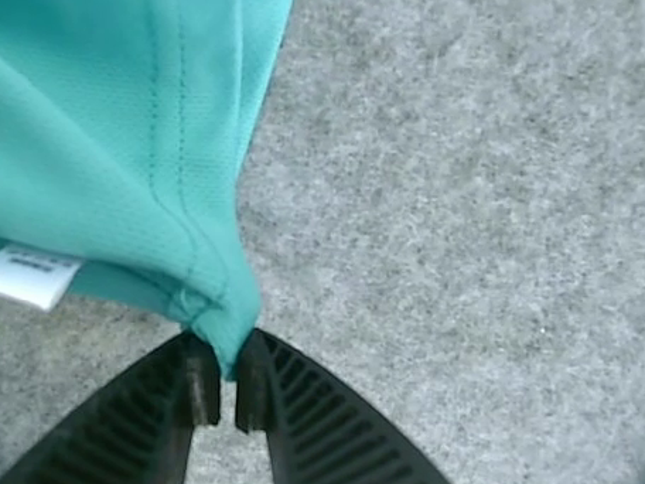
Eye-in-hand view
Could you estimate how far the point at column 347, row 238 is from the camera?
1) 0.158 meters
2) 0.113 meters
1

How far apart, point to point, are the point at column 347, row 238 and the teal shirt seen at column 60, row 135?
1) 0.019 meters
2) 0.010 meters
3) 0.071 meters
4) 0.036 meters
3

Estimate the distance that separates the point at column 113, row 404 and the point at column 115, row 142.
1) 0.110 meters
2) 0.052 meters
2

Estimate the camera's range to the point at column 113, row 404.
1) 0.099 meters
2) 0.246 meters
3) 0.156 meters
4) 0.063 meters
1

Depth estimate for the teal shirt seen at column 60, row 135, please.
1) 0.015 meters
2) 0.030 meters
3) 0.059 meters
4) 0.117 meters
4

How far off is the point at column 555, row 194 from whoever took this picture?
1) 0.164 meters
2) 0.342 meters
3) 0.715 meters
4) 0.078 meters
1

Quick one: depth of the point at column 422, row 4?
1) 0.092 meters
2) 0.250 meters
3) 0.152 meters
3

